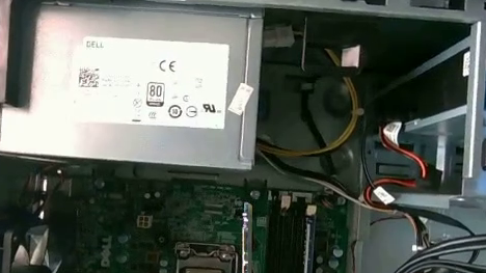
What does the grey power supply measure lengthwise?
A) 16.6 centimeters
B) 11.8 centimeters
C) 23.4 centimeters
B
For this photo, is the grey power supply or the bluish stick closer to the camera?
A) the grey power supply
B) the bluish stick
A
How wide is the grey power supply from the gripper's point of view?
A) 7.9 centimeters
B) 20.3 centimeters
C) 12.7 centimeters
A
